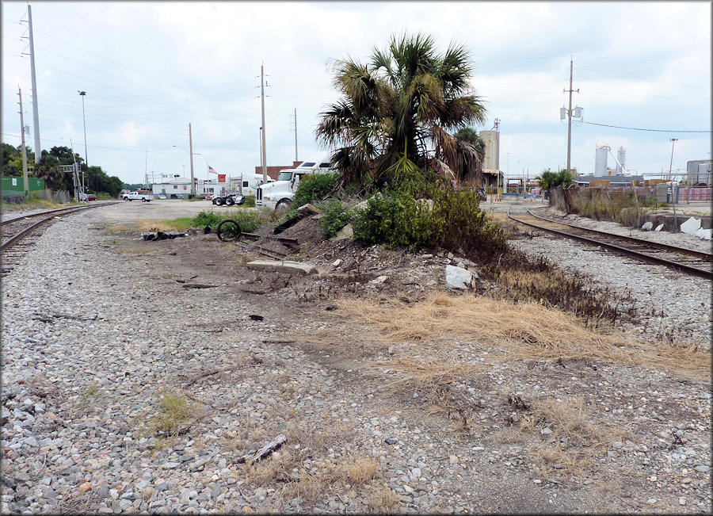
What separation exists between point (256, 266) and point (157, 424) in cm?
676

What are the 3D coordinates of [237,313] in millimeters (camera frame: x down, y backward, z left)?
(771, -6836, 1657)

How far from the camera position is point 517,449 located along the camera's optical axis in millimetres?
3271

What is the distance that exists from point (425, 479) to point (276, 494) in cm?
89

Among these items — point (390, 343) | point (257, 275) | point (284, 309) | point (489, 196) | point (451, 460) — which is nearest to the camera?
point (451, 460)

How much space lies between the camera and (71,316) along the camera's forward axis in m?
6.49

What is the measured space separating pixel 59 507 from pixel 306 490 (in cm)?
136

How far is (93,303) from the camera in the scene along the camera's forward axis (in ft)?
24.0

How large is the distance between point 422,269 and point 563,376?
4.40 m

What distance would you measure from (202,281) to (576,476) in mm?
7601

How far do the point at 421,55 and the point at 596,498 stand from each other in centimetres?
1227

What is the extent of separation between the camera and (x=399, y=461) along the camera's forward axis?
10.3 ft

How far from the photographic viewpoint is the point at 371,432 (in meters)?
3.51

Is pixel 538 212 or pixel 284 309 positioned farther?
pixel 538 212

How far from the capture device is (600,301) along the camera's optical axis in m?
6.70

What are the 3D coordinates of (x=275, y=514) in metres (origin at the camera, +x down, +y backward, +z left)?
(1.40, -2.67, 0.44)

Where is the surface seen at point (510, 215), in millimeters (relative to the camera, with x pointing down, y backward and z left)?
(-2418, -27797, -8708)

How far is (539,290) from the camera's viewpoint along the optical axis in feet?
24.2

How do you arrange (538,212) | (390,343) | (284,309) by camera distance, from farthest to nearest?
(538,212) > (284,309) > (390,343)

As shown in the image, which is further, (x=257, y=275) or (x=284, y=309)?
(x=257, y=275)

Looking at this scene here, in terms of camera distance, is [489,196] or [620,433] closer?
[620,433]

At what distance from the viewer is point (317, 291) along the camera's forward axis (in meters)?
8.06

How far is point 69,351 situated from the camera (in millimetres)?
5152
